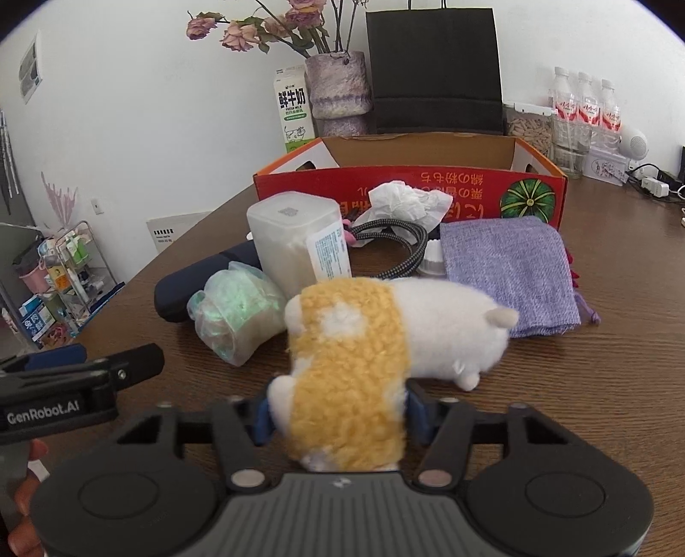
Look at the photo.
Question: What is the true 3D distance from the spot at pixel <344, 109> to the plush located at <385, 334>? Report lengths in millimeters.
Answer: 593

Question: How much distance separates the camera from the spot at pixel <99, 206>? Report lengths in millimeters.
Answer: 1134

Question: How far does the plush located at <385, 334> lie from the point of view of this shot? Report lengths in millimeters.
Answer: 127

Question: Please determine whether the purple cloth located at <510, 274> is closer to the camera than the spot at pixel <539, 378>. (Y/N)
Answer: N

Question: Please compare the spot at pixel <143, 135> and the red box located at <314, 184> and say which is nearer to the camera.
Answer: red box located at <314, 184>

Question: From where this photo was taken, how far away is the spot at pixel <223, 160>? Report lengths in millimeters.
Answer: 843

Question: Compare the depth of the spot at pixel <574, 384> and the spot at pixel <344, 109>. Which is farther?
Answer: spot at pixel <344, 109>

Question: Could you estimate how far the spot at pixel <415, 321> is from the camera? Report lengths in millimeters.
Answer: 135

